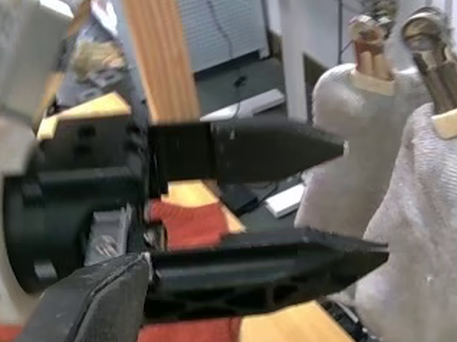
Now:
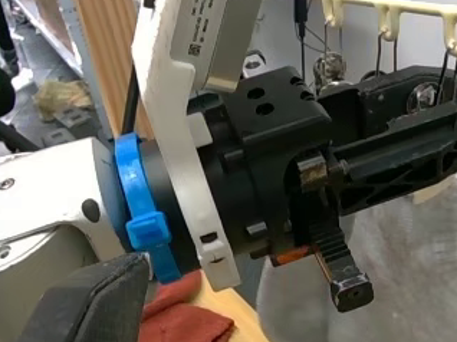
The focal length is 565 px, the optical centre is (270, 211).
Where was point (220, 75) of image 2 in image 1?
moved
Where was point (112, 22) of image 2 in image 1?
out of view
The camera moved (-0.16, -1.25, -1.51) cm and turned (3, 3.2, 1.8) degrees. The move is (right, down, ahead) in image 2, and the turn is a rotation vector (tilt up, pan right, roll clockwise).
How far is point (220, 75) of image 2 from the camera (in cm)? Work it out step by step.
Match in image 1: it moved, so can't triangulate
Estimated depth: about 16.7 cm
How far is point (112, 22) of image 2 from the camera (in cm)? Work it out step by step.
Match in image 1: out of view, so can't triangulate
Estimated depth: about 44.8 cm
